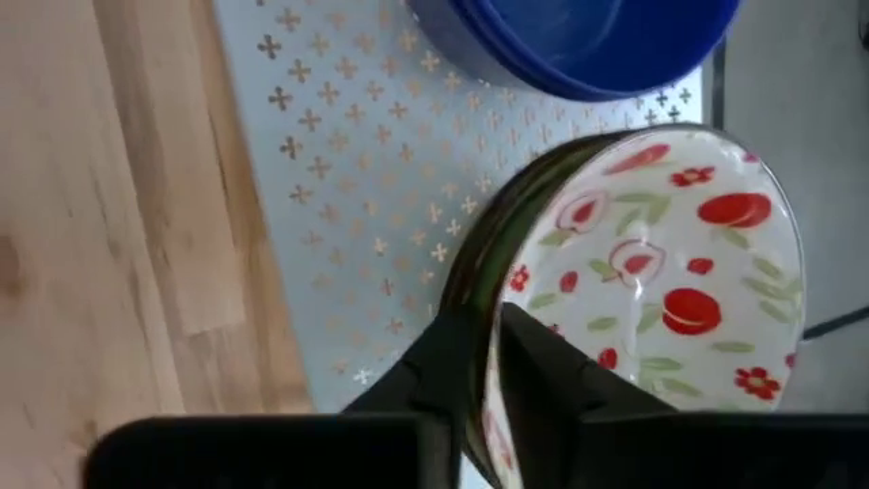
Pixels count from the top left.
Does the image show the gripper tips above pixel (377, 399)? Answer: yes
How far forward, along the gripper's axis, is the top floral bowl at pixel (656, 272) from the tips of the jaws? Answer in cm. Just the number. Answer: 4.8
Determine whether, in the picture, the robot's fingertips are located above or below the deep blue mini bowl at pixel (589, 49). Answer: below
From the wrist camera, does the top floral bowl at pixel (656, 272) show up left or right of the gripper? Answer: right
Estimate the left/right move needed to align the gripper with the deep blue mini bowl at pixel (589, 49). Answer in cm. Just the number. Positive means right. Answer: 4.8
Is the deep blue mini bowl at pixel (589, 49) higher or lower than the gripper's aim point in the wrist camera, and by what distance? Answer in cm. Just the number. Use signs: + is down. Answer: -6.7
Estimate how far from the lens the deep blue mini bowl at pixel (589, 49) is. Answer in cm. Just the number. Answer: 17.3
